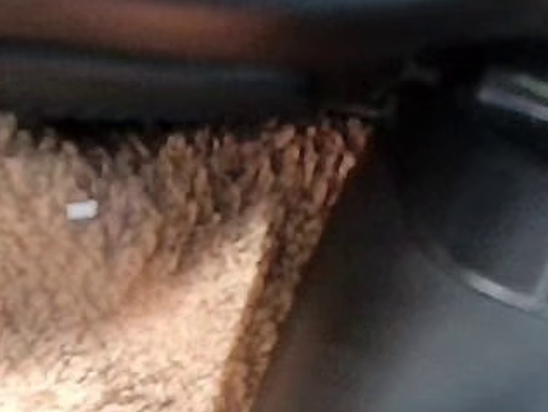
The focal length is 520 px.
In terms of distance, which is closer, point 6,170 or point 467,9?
point 467,9

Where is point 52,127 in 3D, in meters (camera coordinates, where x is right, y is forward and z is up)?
(-0.032, 0.078, 0.011)

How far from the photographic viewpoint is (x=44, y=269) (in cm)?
8.1

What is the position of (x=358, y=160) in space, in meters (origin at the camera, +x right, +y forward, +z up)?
(0.011, 0.073, 0.006)

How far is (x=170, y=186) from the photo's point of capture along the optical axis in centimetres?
8.0

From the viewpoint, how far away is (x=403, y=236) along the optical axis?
0.06 m

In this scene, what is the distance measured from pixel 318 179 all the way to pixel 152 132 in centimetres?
2.6

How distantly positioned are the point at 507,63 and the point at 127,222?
54 mm

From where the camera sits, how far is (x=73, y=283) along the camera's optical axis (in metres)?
0.08

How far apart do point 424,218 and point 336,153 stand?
0.072ft

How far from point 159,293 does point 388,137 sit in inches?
1.69

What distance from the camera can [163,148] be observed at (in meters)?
0.08

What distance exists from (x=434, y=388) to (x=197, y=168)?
45 millimetres

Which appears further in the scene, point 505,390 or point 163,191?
point 163,191

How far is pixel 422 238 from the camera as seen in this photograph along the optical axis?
6.0cm

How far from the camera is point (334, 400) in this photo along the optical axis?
65 millimetres

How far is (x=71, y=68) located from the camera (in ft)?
0.21

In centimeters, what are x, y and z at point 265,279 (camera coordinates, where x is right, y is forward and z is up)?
(-0.2, 8.3, -1.2)

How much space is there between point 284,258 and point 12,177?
42 mm

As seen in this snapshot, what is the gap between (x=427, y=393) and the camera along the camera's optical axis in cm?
6.1
